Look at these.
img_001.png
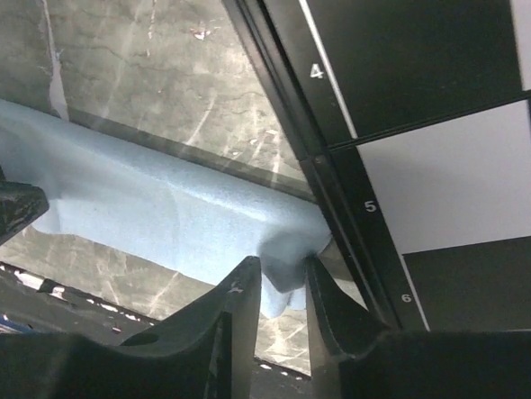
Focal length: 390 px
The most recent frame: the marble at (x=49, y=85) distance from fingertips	102 millimeters
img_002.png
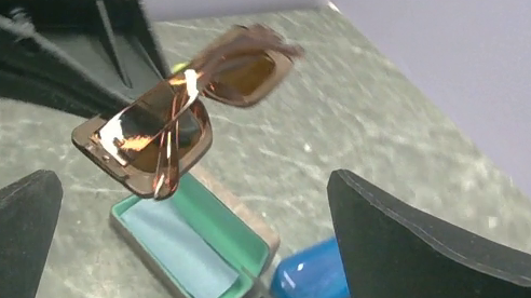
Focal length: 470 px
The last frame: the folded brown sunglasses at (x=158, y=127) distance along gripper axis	43 millimeters
